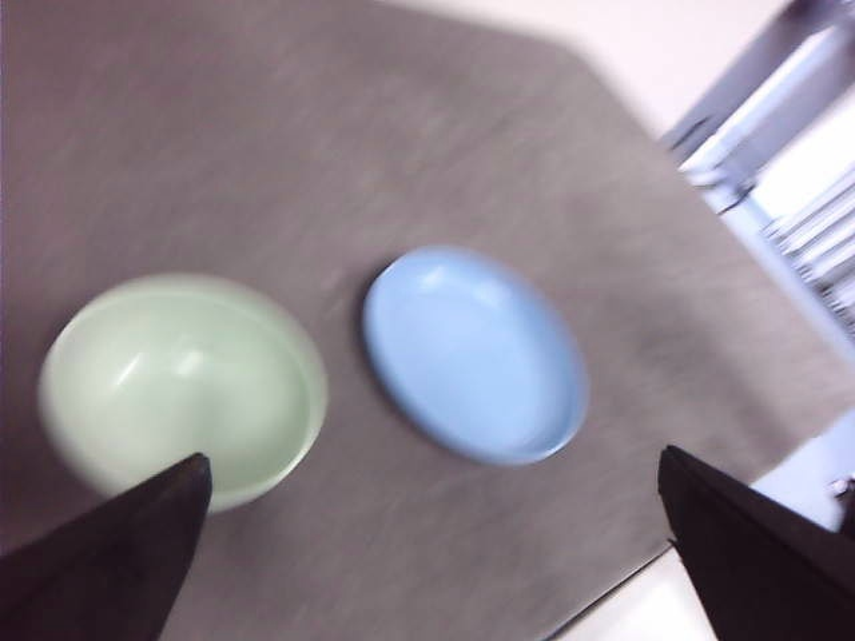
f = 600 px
**What's the approach distance from the fingertips to the blue plate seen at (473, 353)? Give it in inches.**
14.5in.

**Is the green bowl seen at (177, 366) still farther away than 4in along the line the tool tip is pointing? True or false?**
True.

**Is the gripper currently to the right of the green bowl, so that it must move left? True or false?**
True.

**Looking at the image, how far left or right of the fingertips is the blue plate? Give it in inches.**
Right 1.2in.

